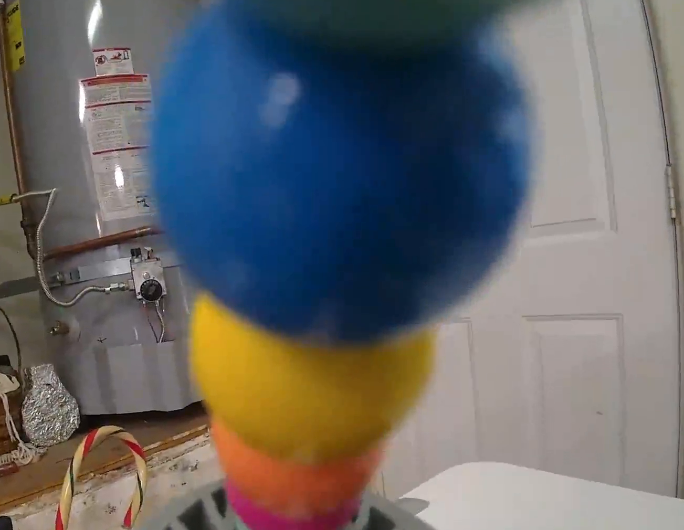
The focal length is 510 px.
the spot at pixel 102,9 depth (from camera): 1.32 m
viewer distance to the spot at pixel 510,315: 1.25 m
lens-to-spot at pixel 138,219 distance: 1.32 m
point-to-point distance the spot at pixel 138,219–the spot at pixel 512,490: 1.17 m
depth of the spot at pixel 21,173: 1.31 m
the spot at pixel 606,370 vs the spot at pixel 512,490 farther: the spot at pixel 606,370
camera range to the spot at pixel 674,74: 0.97 m
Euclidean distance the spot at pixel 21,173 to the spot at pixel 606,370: 1.54 m
